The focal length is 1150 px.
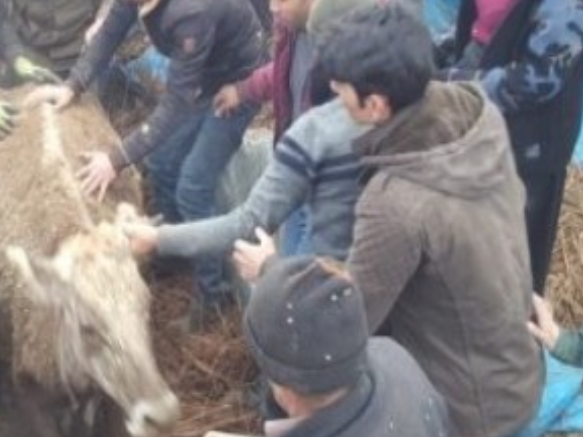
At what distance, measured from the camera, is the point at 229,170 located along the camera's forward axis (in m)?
6.10

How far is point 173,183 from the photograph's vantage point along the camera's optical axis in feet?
20.8

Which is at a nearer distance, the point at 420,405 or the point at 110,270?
the point at 420,405

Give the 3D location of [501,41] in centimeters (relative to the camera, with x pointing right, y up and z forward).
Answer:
(85, 73, 491)

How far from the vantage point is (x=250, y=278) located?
4.12 meters

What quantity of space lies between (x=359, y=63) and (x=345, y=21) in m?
0.23

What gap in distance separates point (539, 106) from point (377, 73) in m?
1.55

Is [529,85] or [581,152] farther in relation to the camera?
[581,152]

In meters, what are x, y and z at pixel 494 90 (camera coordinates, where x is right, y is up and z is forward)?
(0.81, 0.52, 4.83)

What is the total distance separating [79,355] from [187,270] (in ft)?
5.80

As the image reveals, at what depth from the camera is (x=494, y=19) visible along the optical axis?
504 centimetres

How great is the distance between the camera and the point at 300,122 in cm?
420

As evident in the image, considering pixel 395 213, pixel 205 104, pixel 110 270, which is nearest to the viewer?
pixel 395 213

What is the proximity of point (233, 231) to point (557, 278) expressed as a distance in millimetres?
2563

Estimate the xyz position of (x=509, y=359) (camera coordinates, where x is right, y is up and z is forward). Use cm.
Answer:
(69, -45, 386)

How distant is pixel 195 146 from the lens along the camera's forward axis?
5.98 meters

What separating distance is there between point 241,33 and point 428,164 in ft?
8.11

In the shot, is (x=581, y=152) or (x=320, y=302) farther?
(x=581, y=152)

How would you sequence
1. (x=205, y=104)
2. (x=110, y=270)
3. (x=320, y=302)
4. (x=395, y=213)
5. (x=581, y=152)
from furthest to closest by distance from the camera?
(x=581, y=152) > (x=205, y=104) > (x=110, y=270) > (x=395, y=213) > (x=320, y=302)

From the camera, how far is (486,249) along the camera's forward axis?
142 inches

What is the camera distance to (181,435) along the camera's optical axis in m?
5.28

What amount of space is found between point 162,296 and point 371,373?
3.35 meters

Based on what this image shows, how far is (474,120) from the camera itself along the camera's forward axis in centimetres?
371
